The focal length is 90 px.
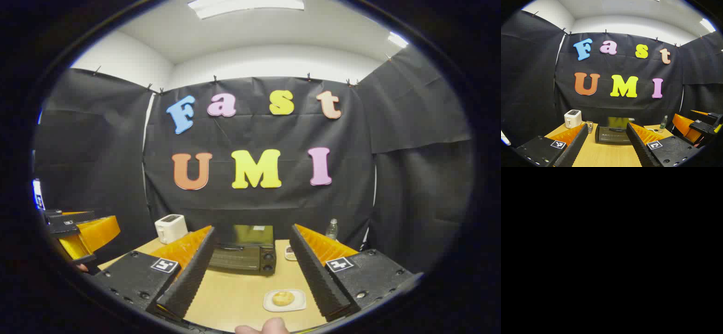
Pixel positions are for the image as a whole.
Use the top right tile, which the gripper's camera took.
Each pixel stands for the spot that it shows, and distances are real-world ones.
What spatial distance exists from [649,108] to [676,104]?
397 millimetres

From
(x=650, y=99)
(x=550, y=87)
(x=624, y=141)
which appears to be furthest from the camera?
(x=650, y=99)

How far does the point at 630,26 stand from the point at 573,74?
3.766 ft

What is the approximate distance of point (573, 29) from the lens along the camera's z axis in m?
0.995

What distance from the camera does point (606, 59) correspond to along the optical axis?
979mm

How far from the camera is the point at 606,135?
44.9 centimetres

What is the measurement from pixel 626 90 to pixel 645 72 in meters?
0.347

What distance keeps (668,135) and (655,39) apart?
138.8 centimetres

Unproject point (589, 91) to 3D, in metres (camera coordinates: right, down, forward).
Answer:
(-0.246, 0.096, 0.933)

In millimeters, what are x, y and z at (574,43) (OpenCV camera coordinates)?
(-490, -610, 962)

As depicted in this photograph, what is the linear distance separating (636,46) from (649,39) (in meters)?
0.288

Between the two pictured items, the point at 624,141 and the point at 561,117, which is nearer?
the point at 624,141

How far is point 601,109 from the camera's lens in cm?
91.7

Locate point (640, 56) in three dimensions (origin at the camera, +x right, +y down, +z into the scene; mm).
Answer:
(353, -383, 991)

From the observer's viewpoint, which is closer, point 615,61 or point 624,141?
point 624,141

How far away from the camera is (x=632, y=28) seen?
3.386 ft

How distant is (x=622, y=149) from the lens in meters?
0.393

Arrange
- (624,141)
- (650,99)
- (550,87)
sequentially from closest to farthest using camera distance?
(624,141) < (550,87) < (650,99)

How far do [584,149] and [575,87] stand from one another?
0.743m

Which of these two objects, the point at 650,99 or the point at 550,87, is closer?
the point at 550,87

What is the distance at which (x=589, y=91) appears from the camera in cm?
93.2

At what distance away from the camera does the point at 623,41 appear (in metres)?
1.001

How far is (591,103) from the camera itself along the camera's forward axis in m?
0.916
